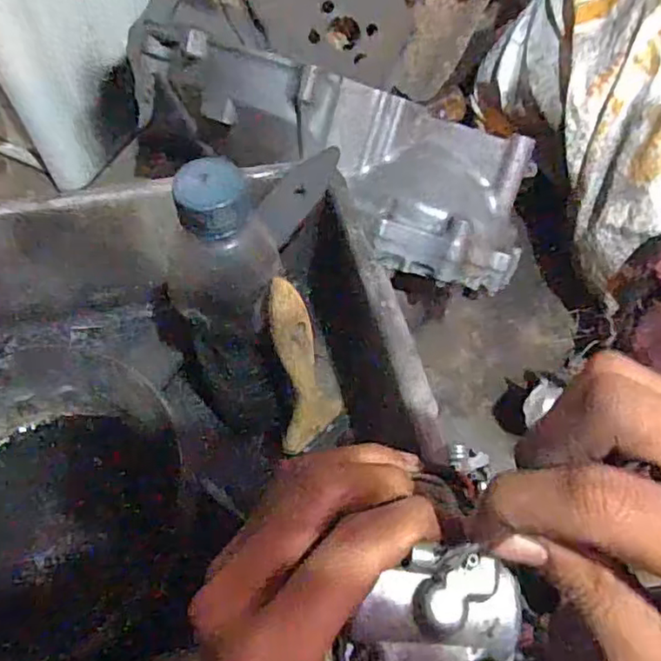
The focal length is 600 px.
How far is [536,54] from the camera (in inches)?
36.20

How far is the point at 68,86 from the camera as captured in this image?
0.916 m

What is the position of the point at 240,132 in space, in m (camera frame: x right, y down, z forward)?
(-0.090, -0.198, 0.605)

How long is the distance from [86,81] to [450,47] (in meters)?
0.606

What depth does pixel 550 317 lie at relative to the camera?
3.179 feet

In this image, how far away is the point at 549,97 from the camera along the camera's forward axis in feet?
2.817

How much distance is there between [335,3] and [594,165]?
19.10 inches

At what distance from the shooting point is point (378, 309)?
37.9 centimetres

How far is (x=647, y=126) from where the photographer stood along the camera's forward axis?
76.6 centimetres

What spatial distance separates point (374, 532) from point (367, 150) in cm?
49.5

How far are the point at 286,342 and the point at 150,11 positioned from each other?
0.889 metres

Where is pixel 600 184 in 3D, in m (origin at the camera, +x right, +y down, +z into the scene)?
(0.363, -0.196, 0.812)

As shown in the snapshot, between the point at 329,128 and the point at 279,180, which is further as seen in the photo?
the point at 329,128

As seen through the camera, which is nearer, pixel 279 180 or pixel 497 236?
pixel 279 180

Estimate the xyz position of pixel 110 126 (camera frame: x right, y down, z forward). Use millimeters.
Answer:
(-370, -343, 1015)

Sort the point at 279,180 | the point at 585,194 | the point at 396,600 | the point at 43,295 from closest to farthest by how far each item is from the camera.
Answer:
1. the point at 396,600
2. the point at 279,180
3. the point at 43,295
4. the point at 585,194

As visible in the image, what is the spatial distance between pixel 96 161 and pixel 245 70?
1.811 ft

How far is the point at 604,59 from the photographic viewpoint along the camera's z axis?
2.639ft

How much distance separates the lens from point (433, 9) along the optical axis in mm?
1015

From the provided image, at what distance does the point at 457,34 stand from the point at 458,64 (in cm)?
4.8

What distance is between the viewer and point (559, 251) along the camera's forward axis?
94.8 cm

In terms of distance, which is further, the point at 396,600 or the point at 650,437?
the point at 396,600

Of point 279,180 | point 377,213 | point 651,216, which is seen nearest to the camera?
point 279,180
